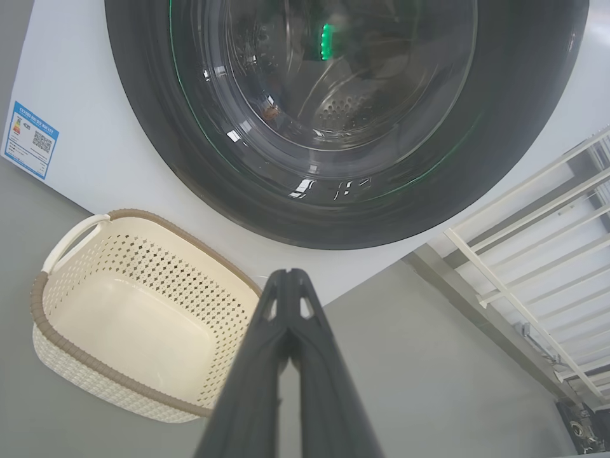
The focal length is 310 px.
Operator: If I drew a straight line from the surface at (541,51) to the surface at (108,35), how long would it be?
A: 196 mm
B: 429 mm
Robot: B: 429 mm
Operator: If I drew a straight line from the surface at (595,359) to the surface at (159,30), how long would it be?
A: 11523 mm
B: 2391 mm
C: 5249 mm
Robot: B: 2391 mm
Operator: If I drew a straight line from the surface at (70,152) to the surface at (110,78), how long would it be?
A: 683 mm
B: 142 mm
C: 311 mm
D: 1497 mm
Robot: B: 142 mm
